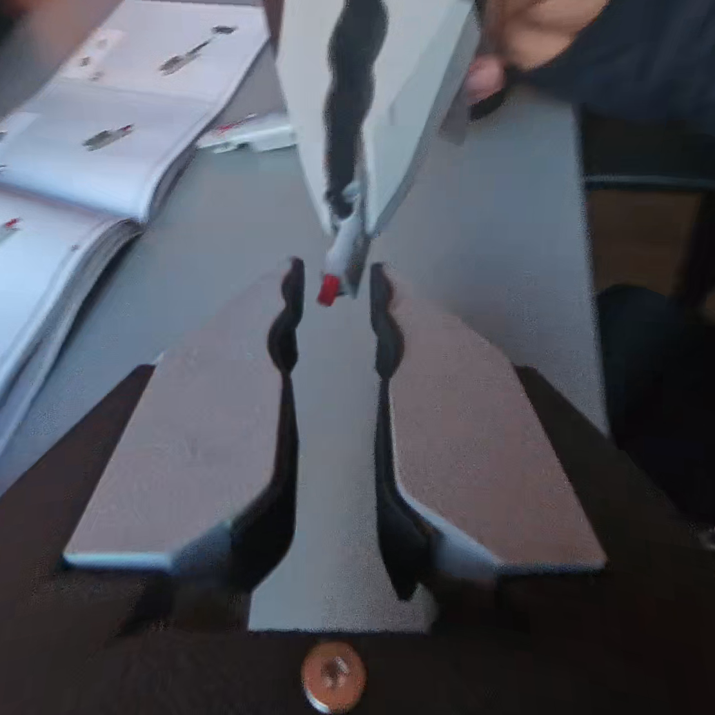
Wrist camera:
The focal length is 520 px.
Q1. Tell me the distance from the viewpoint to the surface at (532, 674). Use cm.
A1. Looks like 5.4 cm.

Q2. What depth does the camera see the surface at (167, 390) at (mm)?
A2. Somewhere near 88 mm.

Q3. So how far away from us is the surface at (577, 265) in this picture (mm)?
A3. 232 mm, roughly.

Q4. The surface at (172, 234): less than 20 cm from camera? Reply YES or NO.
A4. NO

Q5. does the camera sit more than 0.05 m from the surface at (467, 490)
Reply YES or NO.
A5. YES

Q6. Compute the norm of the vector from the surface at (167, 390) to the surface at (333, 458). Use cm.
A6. About 11.8 cm.

